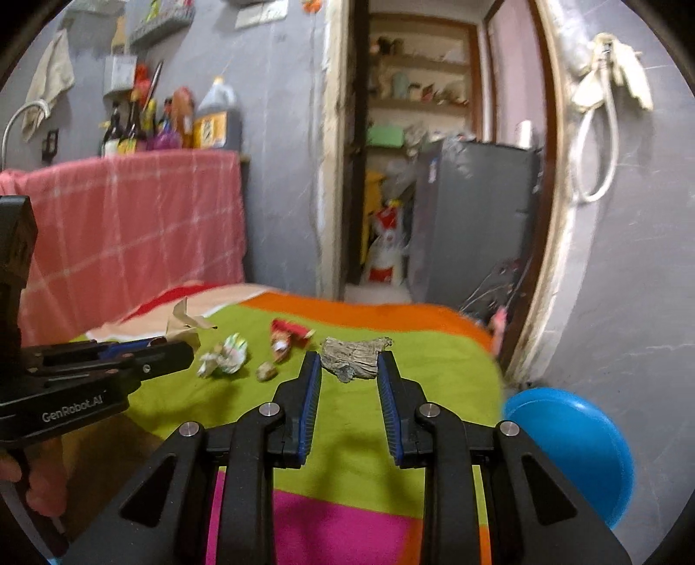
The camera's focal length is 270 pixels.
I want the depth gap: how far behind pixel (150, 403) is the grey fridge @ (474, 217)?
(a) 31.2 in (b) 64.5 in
a
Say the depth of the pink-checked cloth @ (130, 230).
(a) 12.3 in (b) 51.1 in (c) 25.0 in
a
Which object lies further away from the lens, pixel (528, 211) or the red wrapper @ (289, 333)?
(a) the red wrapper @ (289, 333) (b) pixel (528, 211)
b
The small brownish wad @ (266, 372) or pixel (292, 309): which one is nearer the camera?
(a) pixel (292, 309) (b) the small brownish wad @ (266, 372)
b
